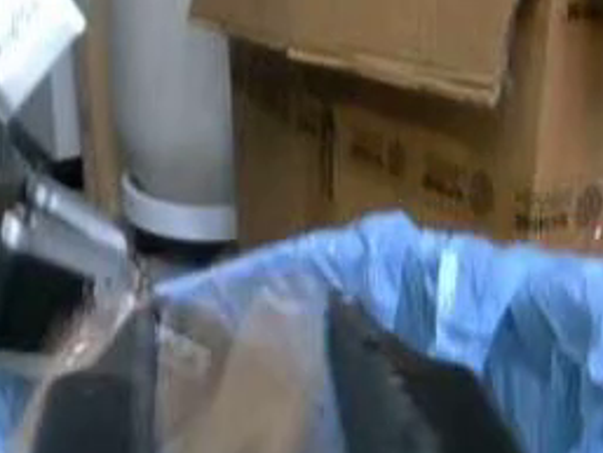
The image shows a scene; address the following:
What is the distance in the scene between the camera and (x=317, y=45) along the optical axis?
0.748m

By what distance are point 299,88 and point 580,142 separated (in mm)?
316

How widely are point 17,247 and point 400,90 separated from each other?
1.741 ft

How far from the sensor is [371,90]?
74.1cm

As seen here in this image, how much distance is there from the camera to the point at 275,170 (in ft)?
3.034

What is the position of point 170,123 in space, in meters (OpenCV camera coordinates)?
(-0.225, -0.130, 1.293)

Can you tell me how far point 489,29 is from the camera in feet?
1.925

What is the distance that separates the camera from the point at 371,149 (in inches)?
29.62

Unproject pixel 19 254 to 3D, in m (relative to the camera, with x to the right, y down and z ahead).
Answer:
(-0.084, 0.006, 0.218)

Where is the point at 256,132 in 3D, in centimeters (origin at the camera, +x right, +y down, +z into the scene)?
(-5.8, -8.5, 96.2)

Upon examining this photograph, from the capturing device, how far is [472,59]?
23.58 inches

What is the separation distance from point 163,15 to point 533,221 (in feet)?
2.613

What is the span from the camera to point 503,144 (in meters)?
0.628

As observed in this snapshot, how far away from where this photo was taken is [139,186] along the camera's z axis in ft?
4.489

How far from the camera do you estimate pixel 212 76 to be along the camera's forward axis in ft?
4.129
